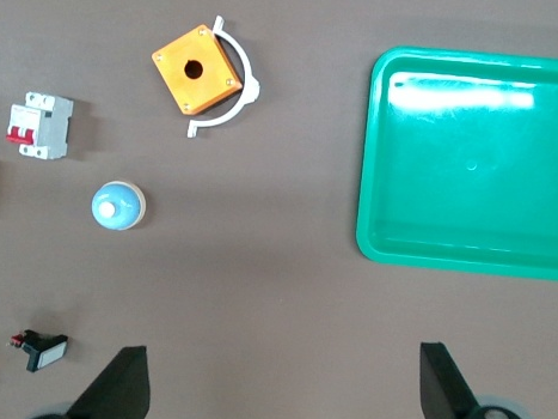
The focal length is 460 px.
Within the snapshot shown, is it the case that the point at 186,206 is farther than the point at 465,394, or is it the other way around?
the point at 186,206

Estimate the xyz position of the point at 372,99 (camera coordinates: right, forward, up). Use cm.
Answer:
(11.2, 54.1, 13.1)

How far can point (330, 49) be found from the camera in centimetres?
56.2

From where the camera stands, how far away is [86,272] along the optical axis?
659mm

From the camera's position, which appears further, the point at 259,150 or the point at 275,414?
the point at 275,414

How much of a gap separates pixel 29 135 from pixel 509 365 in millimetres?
670

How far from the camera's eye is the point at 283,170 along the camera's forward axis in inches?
23.49

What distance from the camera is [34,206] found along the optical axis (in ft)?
2.142

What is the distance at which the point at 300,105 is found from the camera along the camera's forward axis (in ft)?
1.901

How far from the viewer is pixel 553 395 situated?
1.967 feet

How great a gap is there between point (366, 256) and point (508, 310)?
0.199m

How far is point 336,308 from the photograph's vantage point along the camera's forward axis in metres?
0.619

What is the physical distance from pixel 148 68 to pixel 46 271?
0.314 meters

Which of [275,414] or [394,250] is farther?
[275,414]

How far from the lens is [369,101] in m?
0.543

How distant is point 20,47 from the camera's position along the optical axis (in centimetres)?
61.6

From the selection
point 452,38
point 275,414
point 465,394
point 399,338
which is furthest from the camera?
point 275,414

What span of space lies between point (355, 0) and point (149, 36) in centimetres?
26.4

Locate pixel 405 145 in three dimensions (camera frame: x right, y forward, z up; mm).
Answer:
(159, 568, 80)

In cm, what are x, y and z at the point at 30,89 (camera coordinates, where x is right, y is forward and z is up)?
(-32.7, 62.5, 15.9)

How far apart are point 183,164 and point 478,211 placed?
0.385 m

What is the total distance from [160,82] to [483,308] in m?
0.512

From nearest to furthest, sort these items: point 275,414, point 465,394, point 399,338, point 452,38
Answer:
point 465,394
point 452,38
point 399,338
point 275,414
